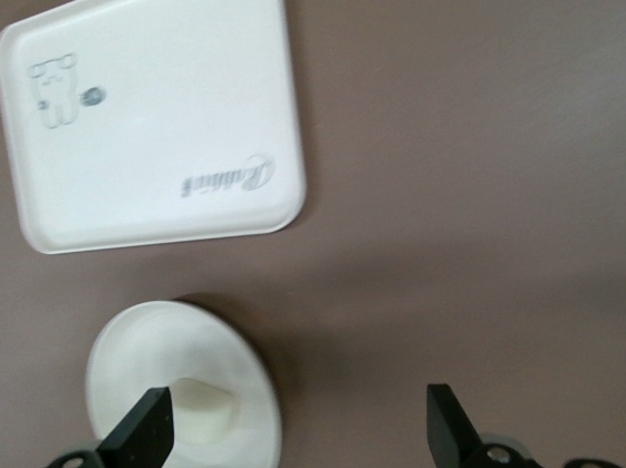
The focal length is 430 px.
point <523, 224> vs the tray at <159, 110> closest: Point <523, 224>.
measured depth of the plate at <126, 368>: 0.41 m.
true distance point <590, 136> to the plate at <126, 368>: 0.42 m.
far object point <464, 139> vs point <300, 264>: Point <300, 264>.
lens-to-point <590, 136> distance: 0.26 m.
camera-to-point <70, 318> distance: 0.44 m.
point <301, 68> depth estimate: 0.32 m.
